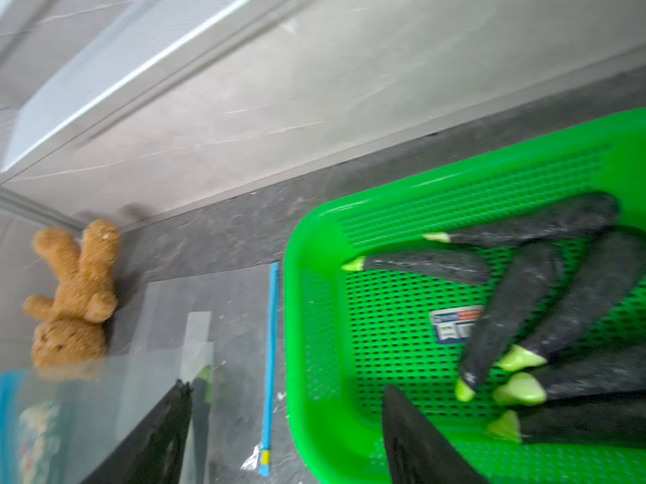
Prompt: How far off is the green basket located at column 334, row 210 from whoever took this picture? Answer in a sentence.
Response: Relative to the camera, the green basket located at column 334, row 210 sits at a depth of 32.1 centimeters.

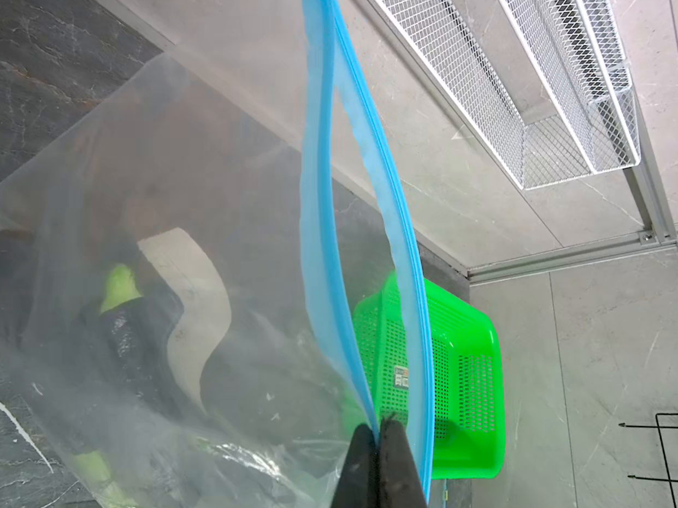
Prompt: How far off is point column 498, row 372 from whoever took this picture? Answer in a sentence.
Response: Relative to the camera, point column 498, row 372 sits at a depth of 70.7 centimeters.

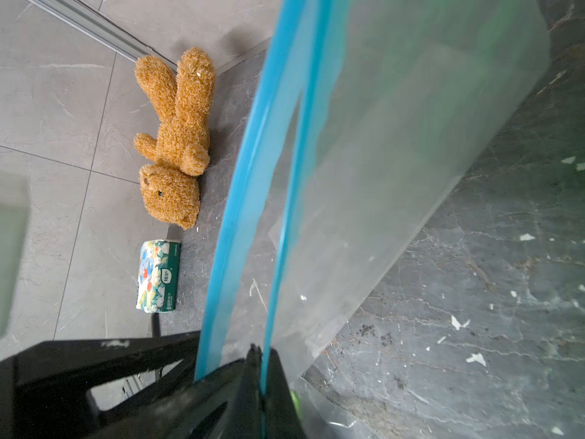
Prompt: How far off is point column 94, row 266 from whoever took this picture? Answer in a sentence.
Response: Relative to the camera, point column 94, row 266 sits at a depth of 53.7 centimeters.

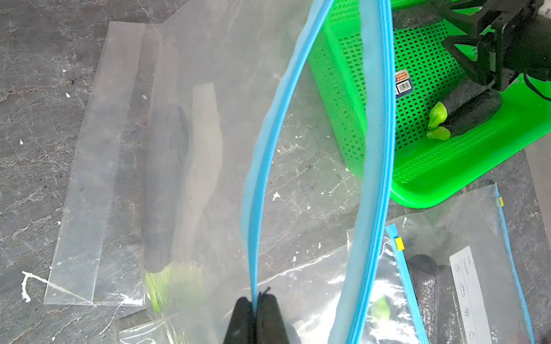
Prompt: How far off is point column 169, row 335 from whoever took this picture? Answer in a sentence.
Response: Relative to the camera, point column 169, row 335 sits at a depth of 30.4 centimeters.

